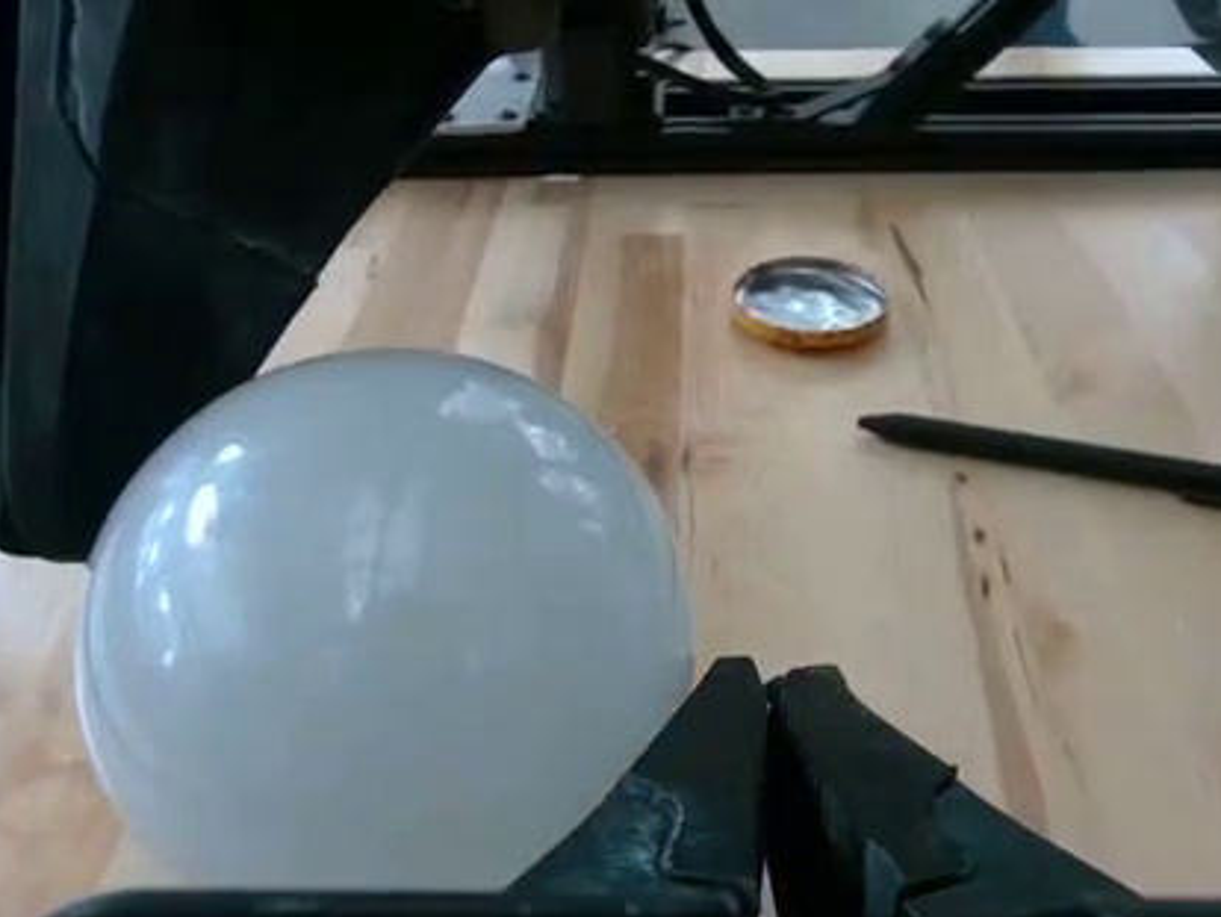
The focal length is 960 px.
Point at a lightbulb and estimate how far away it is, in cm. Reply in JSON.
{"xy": [387, 644], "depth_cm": 8.9}
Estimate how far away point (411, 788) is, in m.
0.09
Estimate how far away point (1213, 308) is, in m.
0.38
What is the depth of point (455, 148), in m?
0.47
